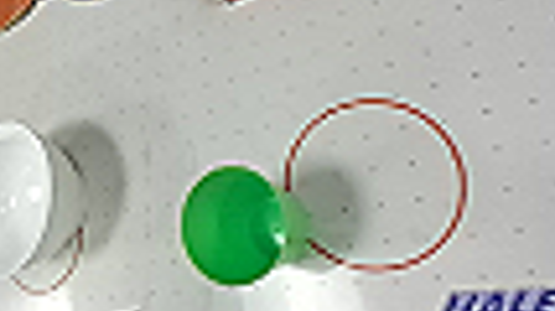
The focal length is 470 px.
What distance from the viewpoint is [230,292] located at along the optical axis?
0.381 metres

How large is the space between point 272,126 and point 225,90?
58 mm

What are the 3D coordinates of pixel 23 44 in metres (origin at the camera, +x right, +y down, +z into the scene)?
(-0.311, -0.137, 0.536)

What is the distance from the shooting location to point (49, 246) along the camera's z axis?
393 millimetres

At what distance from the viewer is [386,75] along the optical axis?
354 mm

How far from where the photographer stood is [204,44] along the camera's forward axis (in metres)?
0.425

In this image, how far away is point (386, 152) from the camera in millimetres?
347

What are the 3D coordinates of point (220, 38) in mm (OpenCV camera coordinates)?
(-52, -106, 418)

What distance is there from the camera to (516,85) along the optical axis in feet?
1.048

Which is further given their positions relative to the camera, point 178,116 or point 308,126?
point 178,116

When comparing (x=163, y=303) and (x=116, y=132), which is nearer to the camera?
(x=163, y=303)

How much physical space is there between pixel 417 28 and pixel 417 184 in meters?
0.112

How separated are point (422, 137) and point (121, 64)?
11.75 inches

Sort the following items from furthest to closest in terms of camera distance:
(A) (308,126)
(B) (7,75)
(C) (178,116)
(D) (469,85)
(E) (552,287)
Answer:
(B) (7,75) → (C) (178,116) → (A) (308,126) → (D) (469,85) → (E) (552,287)

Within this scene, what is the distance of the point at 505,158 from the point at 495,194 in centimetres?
2.4

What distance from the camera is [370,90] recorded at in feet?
1.171

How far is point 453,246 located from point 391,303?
0.056 m

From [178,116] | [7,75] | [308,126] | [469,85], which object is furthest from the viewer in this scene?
[7,75]

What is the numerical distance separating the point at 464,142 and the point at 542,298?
101mm

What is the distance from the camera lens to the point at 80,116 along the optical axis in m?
0.478

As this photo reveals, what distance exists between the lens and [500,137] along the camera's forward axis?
1.048 ft

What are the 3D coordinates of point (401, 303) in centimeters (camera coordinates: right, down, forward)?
(8.1, 9.8, 32.9)

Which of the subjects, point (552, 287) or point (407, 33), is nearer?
point (552, 287)
